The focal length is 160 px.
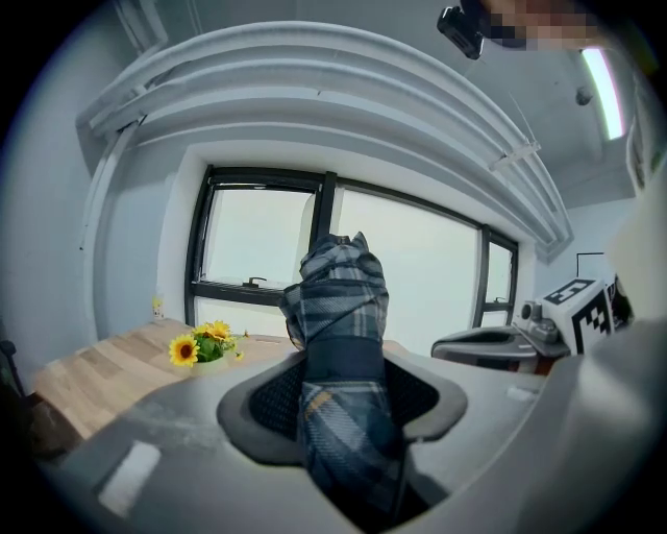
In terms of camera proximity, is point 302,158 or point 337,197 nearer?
point 302,158

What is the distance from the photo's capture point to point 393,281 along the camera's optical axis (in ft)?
3.70

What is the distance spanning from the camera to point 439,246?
1.18 meters

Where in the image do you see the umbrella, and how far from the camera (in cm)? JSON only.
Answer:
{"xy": [339, 313], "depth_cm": 8.3}

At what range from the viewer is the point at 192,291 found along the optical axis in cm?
85.1

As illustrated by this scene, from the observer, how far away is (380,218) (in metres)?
1.12

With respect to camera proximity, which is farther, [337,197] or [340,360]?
[337,197]

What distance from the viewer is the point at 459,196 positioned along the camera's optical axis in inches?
35.88

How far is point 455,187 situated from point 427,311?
970 millimetres

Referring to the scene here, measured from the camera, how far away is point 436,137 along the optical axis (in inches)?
27.17

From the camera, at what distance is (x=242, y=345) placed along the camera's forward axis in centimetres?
58.4

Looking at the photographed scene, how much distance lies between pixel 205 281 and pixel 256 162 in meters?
0.88

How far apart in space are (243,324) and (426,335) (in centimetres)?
144.8

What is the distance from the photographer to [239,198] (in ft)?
3.14

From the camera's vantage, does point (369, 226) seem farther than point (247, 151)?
Yes

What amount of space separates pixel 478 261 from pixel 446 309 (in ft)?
2.02

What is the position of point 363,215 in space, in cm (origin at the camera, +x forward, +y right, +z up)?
(109.9, 20.4, 38.9)

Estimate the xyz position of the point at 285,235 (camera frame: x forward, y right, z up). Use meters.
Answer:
(1.029, -0.342, 0.229)
